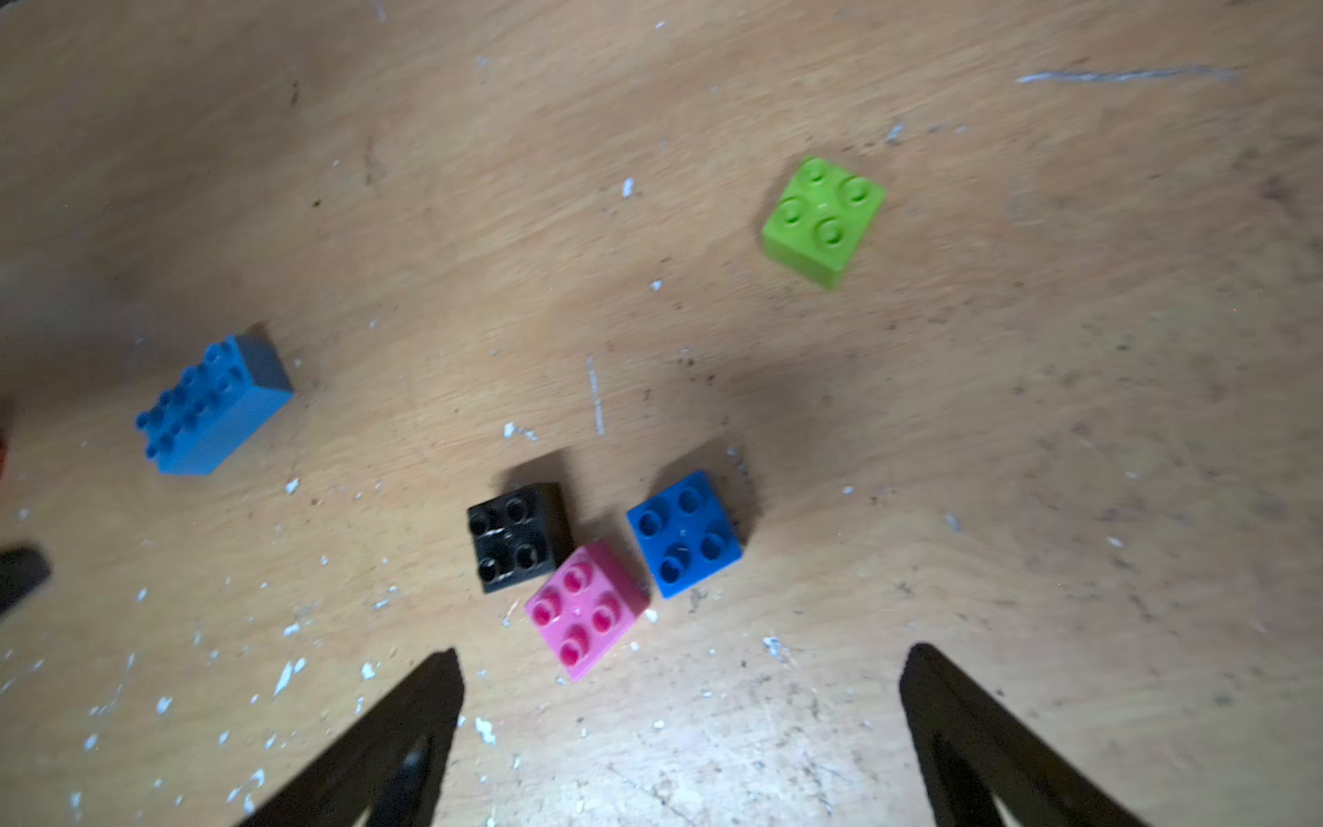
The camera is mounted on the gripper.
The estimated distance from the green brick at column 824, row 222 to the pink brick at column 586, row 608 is 0.150 m.
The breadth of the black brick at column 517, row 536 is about 0.036 m.
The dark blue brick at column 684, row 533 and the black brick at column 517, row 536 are 0.064 m apart.
